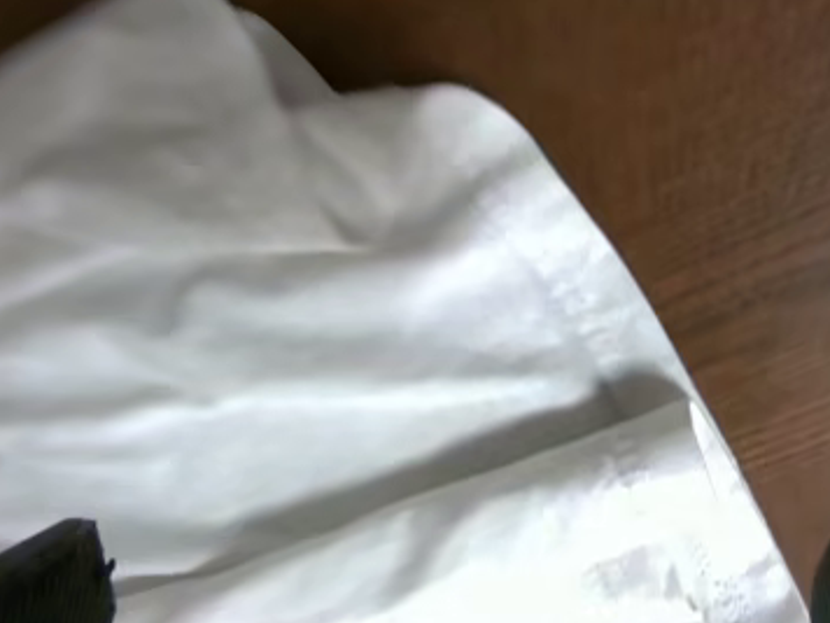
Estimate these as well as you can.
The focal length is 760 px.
measured fingertip distance to the white fabric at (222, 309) = 0.139 meters
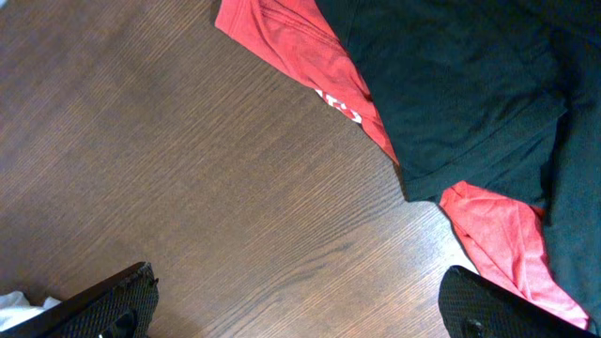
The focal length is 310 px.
measured fingertip distance to the white fabric at (17, 311) = 0.427 meters
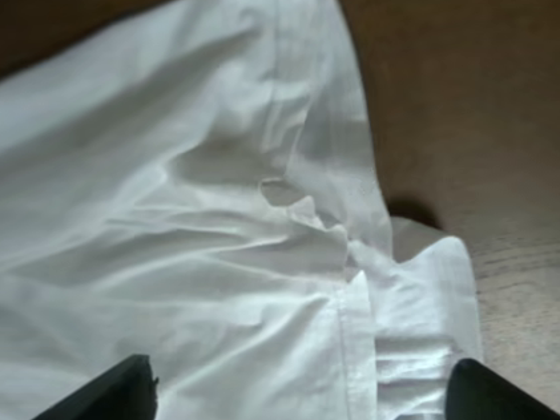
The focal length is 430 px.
measured fingertip distance to the white fabric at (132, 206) = 0.185 meters
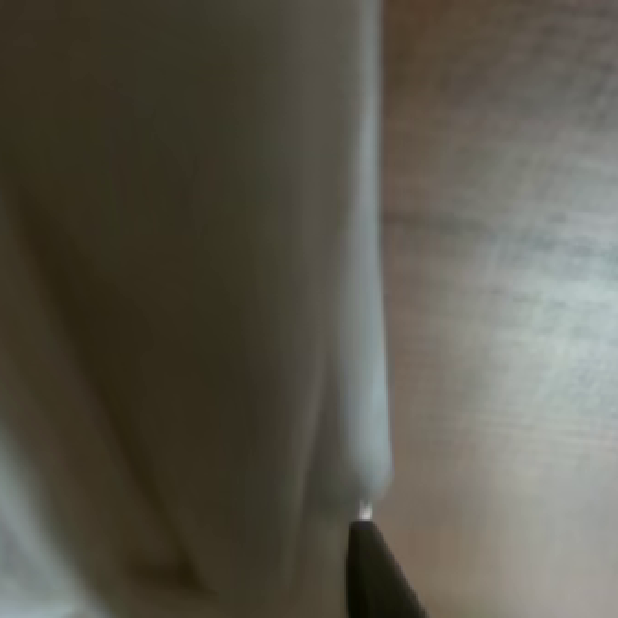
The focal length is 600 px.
measured fingertip distance to the white fabric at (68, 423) = 0.047 meters
